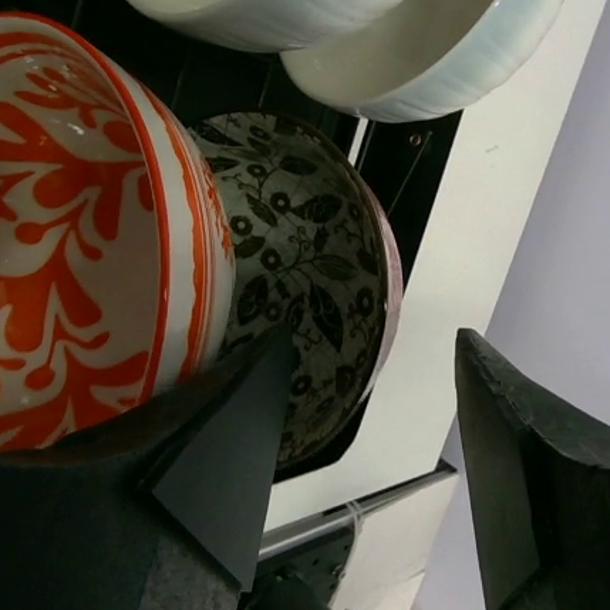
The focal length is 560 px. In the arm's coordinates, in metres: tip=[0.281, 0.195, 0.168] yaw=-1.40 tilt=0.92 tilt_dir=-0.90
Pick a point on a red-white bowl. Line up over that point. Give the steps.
Red-white bowl: pixel (84, 300)
Where the gripper would land: (98, 198)
Gap right in the image ≈ -0.045 m
Gap up in the image ≈ 0.005 m, after correcting for the viewing angle (in raw pixels, the point is below the landing spot)
Image right, in the arm's axes = (cos(yaw), sin(yaw)) = (cos(-1.40), sin(-1.40)) = (0.170, -0.985)
Image up, in the arm's axes = (-sin(yaw), cos(yaw)) = (0.985, 0.170)
Move = gap right · image right + gap up · image up = -0.045 · (0.170, -0.985) + 0.005 · (0.985, 0.170) = (-0.003, 0.045) m
Target = tip + move = (0.281, 0.195) + (-0.003, 0.045) = (0.278, 0.240) m
Distance to move = √((-0.003)² + 0.045²) = 0.045 m
Lined up to begin with (within 0.02 m)? 0.045 ≥ 0.02, so no
